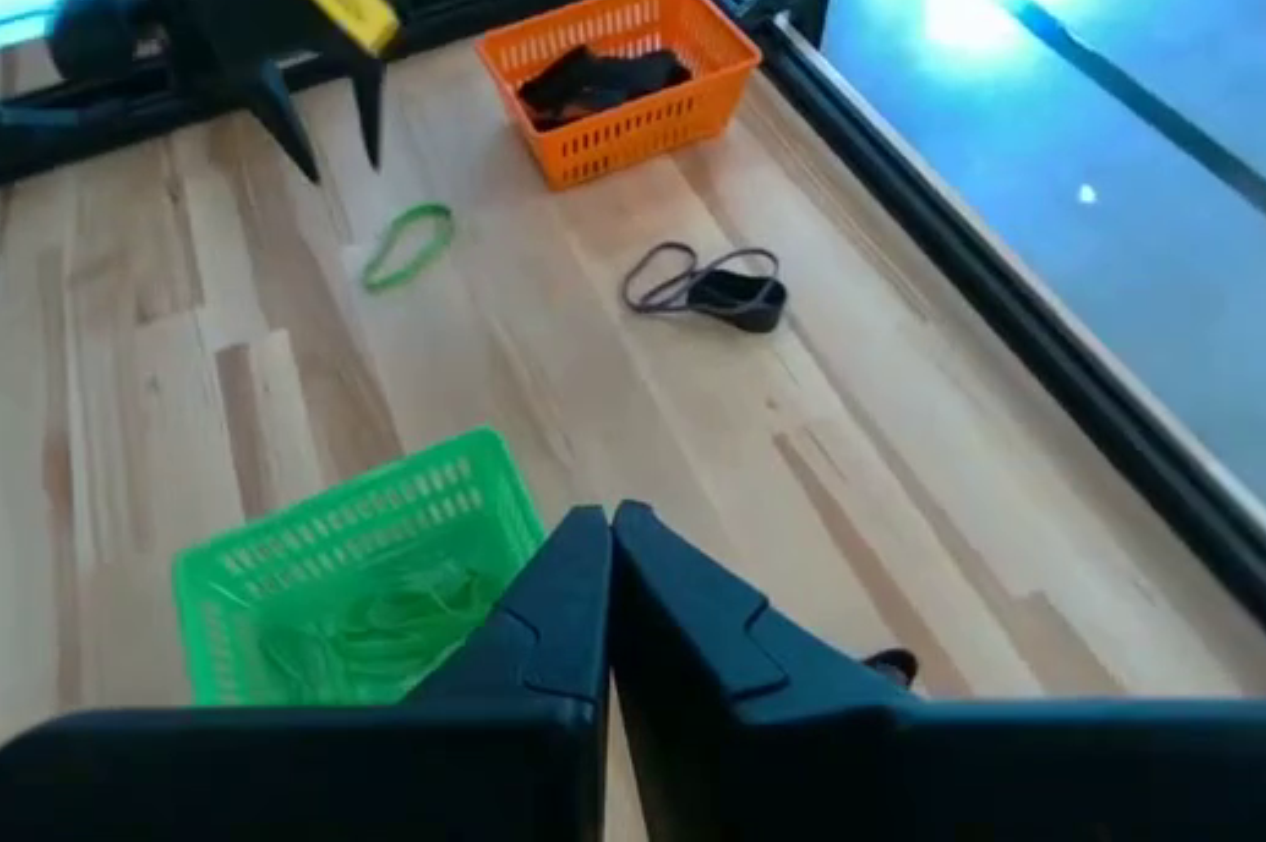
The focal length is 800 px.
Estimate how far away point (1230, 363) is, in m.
1.349
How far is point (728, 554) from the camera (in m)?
0.376
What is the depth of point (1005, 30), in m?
1.875
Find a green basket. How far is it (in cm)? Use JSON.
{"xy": [434, 515], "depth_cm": 38.3}
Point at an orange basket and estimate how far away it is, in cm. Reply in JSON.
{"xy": [657, 13], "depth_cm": 54.3}
